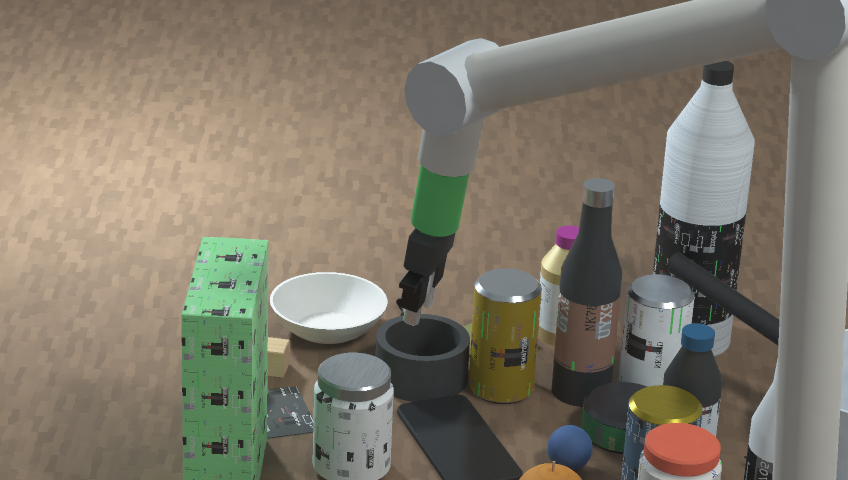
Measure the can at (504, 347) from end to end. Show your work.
Real span ≈ 13.4 cm
Opposite edges: (501, 403), (509, 269)
Span in the image = √((509 − 501)² + (403 − 269)²) = 134 px
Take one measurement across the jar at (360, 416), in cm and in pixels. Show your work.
Real span ≈ 7.2 cm
Opposite edges: (314, 415), (392, 417)
Span in the image = √((392 − 314)² + (417 − 415)²) = 78 px
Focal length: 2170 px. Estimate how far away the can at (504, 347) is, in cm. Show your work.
Distance = focal length × real span ÷ span in the image = 2170 × 13.4 ÷ 134 = 217.0 cm
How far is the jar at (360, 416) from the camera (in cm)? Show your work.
Distance = focal length × real span ÷ span in the image = 2170 × 7.2 ÷ 78 = 200.3 cm
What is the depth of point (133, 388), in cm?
215.3
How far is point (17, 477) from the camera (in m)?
2.006
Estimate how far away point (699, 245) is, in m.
2.191
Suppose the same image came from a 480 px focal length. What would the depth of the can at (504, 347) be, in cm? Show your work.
Distance = focal length × real span ÷ span in the image = 480 × 13.4 ÷ 134 = 48.0 cm
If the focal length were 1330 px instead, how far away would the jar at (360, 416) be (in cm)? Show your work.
Distance = focal length × real span ÷ span in the image = 1330 × 7.2 ÷ 78 = 122.8 cm
